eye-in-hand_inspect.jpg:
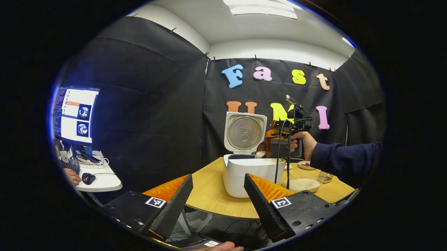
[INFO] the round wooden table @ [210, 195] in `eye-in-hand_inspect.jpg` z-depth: 0.37 metres.
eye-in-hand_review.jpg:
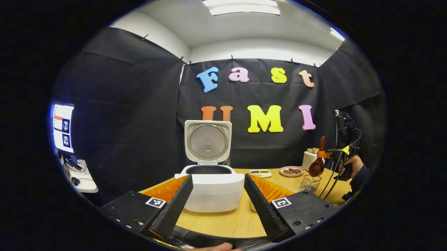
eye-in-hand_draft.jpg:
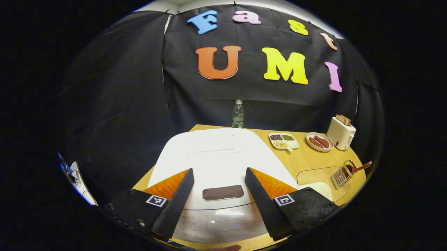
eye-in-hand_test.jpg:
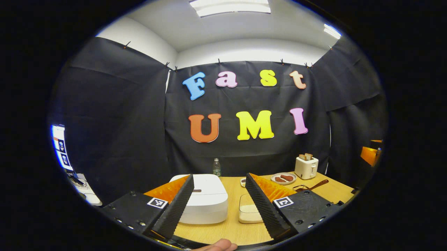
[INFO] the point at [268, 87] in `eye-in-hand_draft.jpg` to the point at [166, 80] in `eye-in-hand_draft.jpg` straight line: 0.74 metres.
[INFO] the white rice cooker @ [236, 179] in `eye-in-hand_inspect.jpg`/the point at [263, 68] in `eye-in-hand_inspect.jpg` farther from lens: The point at [263, 68] in `eye-in-hand_inspect.jpg`.
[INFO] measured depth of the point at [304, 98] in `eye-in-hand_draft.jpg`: 0.61 metres.
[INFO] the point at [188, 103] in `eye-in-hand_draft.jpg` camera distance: 0.77 metres.
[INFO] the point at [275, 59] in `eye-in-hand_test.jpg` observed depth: 1.08 metres.
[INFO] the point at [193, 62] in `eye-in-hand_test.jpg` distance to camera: 1.58 metres.
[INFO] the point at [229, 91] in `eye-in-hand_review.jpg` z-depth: 1.12 metres.
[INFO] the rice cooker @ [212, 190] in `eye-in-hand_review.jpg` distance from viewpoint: 0.27 metres.
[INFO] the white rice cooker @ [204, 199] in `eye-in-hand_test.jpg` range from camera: 0.28 metres.
